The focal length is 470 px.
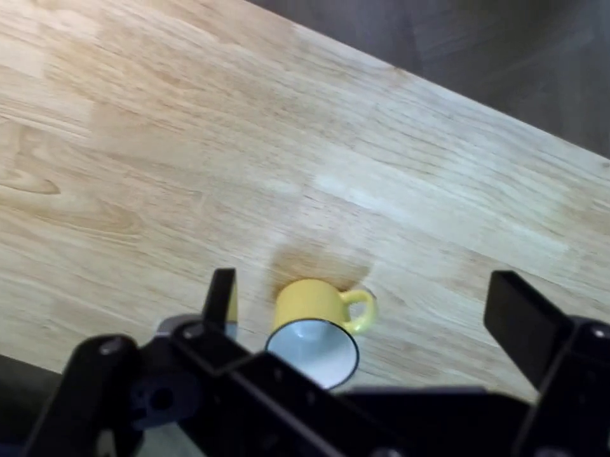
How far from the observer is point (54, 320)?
569 mm

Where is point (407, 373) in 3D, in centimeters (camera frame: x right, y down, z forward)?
(12.8, 18.3, 59.5)

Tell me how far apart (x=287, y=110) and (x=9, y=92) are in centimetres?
27.7

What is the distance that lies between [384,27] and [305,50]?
0.798m

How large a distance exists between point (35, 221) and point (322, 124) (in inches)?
13.27

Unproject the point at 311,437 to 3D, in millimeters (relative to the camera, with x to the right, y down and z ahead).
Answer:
(1, 33, 75)

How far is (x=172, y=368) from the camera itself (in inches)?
4.28

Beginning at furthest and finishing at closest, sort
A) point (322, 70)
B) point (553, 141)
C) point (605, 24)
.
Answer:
point (605, 24), point (553, 141), point (322, 70)

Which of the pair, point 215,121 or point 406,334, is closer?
point 215,121

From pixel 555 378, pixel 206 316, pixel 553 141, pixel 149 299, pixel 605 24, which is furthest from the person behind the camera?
pixel 605 24

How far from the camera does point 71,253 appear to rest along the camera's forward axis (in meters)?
0.526

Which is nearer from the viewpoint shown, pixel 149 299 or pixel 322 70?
pixel 322 70

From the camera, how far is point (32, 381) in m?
1.515

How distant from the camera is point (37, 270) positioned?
1.758ft

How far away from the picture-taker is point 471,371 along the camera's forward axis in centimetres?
59.3

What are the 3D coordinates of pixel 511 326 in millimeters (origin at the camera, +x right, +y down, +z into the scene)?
(63, 30, 147)

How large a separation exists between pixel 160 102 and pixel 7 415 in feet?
5.285

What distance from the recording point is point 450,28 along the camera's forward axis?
1.140 meters

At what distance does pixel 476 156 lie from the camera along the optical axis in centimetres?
47.5

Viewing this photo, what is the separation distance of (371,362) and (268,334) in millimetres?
134

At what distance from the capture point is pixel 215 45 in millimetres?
429

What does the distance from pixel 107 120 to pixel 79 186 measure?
0.083 m
